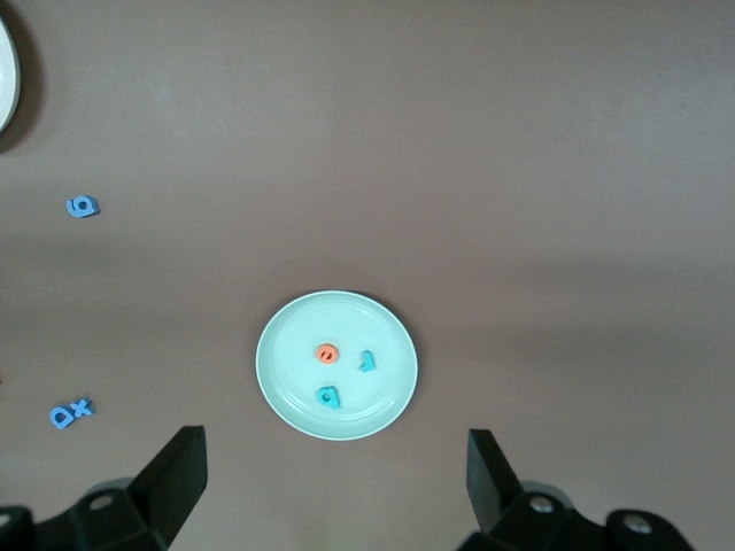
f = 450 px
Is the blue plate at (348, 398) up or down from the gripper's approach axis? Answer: down
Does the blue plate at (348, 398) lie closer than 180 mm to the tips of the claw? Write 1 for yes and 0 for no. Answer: 0
